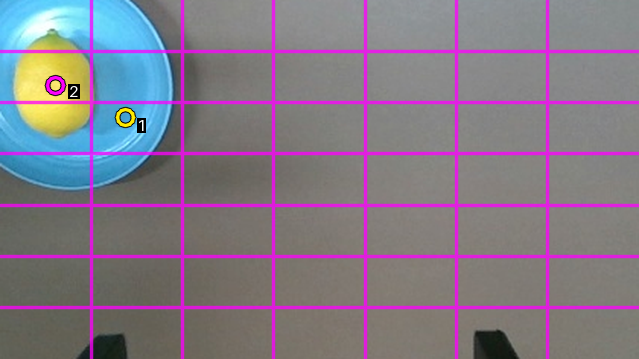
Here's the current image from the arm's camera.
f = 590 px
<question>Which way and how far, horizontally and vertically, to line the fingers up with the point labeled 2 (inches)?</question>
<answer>left: 8.8 and up: 2.2</answer>
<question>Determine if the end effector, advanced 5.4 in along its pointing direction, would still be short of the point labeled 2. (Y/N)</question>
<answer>Y</answer>
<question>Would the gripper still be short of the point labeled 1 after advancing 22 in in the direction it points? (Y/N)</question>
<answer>N</answer>
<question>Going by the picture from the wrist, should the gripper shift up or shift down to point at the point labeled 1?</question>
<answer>up</answer>
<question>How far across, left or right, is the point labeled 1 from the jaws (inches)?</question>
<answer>left: 7.3</answer>
